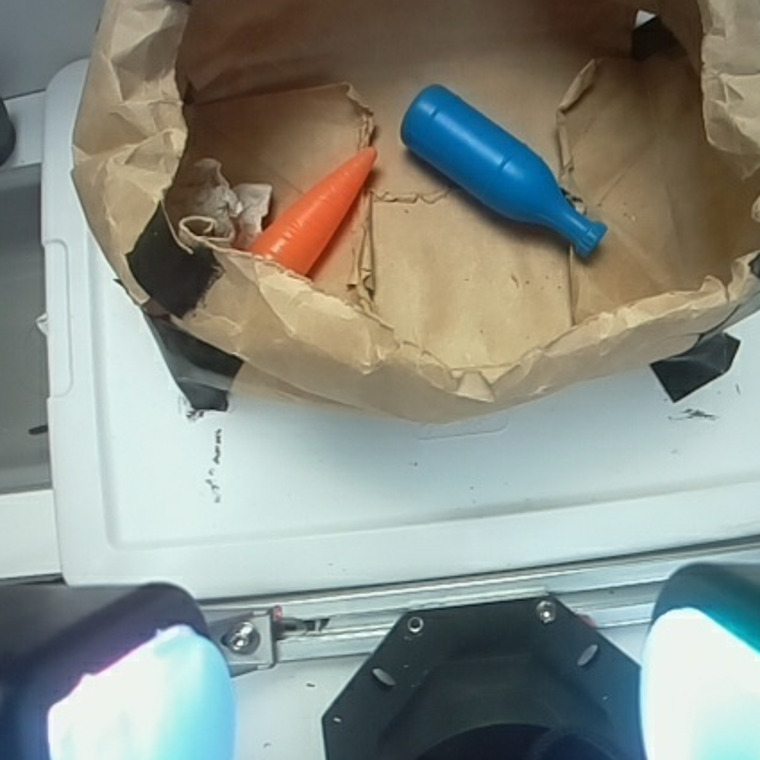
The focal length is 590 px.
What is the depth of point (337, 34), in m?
0.29
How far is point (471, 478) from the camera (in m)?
0.29
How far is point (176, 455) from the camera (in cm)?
29.4
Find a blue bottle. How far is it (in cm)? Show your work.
Pixel: (446, 131)
Opposite edges: (409, 105), (598, 241)
Size in the image = √((598 - 409)² + (241 - 105)²) = 233 px
Real size ≈ 11.0 cm
Distance from the camera = focal length × real size / size in the image = 590 × 11.0 / 233 = 27.9 cm
